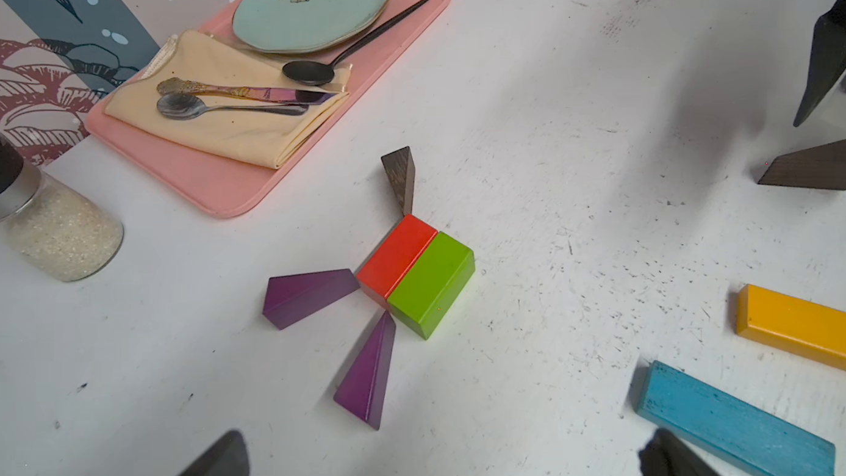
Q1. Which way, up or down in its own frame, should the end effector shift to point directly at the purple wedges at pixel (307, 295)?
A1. down

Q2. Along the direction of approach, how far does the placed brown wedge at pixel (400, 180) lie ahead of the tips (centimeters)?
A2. 24.0 cm

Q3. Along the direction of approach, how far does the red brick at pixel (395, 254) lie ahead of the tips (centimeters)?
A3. 18.5 cm

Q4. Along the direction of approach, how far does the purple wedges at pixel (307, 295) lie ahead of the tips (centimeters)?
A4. 17.0 cm

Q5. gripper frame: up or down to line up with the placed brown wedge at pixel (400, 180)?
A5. down

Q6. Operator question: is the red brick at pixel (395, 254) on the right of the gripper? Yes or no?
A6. no

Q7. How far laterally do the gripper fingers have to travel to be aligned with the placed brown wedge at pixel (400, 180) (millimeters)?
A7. left 34 mm

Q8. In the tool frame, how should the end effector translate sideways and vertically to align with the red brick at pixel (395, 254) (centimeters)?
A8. left 3.4 cm; down 6.8 cm

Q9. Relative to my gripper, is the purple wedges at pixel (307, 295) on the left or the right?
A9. left

